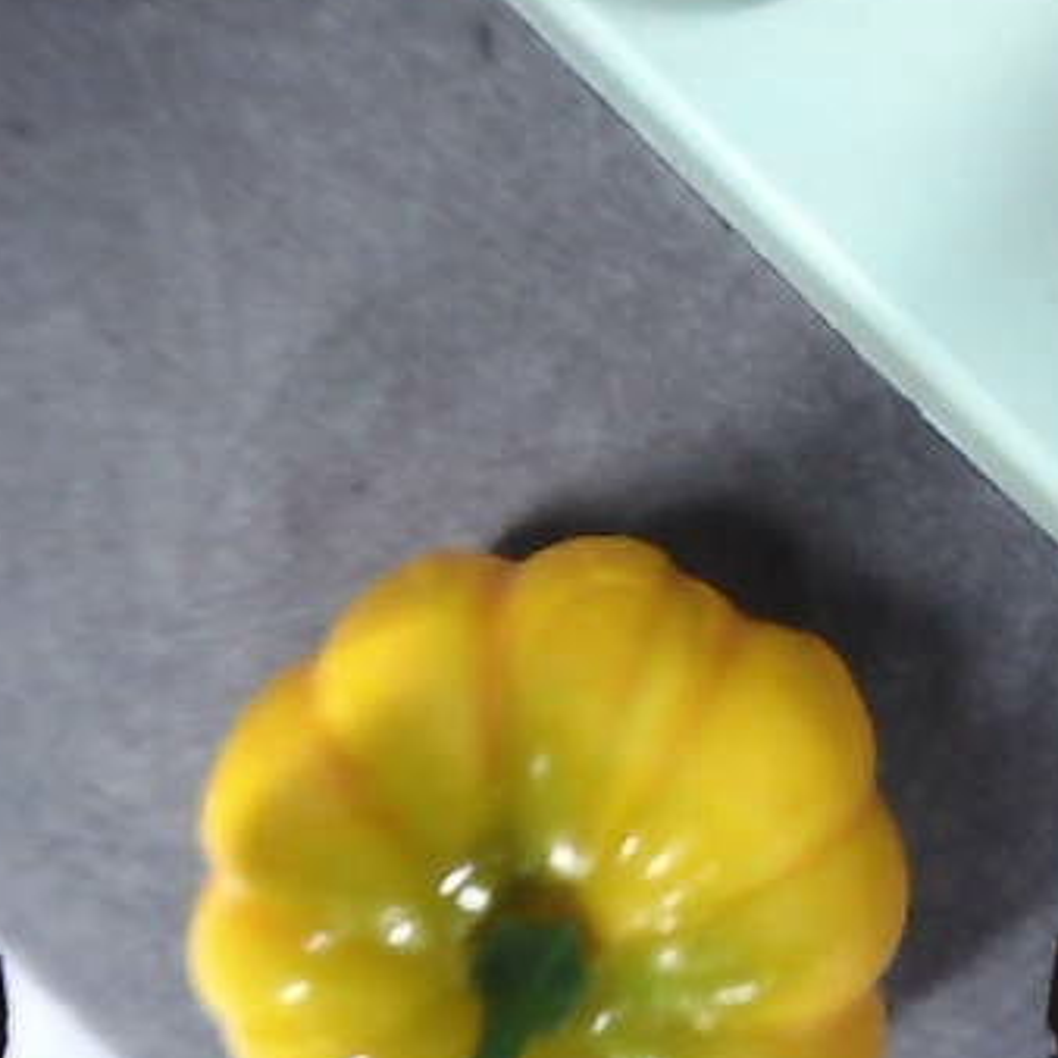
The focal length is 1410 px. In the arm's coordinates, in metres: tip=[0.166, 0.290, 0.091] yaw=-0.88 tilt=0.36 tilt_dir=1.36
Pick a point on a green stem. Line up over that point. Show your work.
Green stem: pixel (524, 959)
Spot straight below the gripper: (585, 916)
Error right in the picture ~ -0.007 m
Error up in the picture ~ -0.005 m
Picture right, in the arm's axes = (cos(yaw), sin(yaw)) = (cos(-0.88), sin(-0.88)) = (0.637, -0.771)
Picture up, in the arm's axes = (-sin(yaw), cos(yaw)) = (0.771, 0.637)
Move = error right * picture right + error up * picture up = -0.007 * (0.637, -0.771) + (-0.005) * (0.771, 0.637) = (-0.008, 0.002) m
New position = tip + move = (0.166, 0.290) + (-0.008, 0.002) = (0.158, 0.292) m
Distance to move = sqrt((-0.008)**2 + 0.002**2) = 0.008 m
Lined up to begin with (within 0.02 m)? 0.008 < 0.02, so yes
